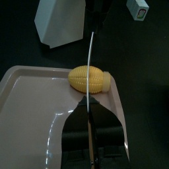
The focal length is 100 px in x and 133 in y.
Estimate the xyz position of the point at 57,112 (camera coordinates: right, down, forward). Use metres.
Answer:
(-0.043, 0.031, 0.159)

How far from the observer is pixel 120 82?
199mm

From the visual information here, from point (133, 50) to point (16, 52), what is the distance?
26.2cm

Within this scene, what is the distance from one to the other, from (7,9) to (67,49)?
206 millimetres

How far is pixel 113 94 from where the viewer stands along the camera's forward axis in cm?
17.0

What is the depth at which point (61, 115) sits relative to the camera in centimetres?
15.7

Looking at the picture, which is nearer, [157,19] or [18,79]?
[18,79]

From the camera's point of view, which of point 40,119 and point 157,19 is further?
point 157,19

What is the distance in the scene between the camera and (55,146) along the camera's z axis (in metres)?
0.137

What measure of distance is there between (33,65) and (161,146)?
237 millimetres

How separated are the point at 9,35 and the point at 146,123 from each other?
0.307m

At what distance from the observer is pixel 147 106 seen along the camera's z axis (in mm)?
180

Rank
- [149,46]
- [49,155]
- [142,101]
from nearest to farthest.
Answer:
[49,155]
[142,101]
[149,46]

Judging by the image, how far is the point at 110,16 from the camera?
31.8 centimetres

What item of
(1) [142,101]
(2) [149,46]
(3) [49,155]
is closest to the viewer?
(3) [49,155]

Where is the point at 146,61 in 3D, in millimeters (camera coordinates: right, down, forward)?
(143, -41, 236)

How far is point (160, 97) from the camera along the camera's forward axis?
0.631 ft

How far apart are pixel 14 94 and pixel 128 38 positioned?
27.3 centimetres

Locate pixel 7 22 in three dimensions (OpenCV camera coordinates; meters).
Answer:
(-0.192, -0.117, 0.253)

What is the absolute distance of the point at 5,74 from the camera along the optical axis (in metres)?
0.170

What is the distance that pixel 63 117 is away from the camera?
0.157 meters

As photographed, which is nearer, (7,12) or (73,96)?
(73,96)

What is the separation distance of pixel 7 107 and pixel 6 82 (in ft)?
0.106
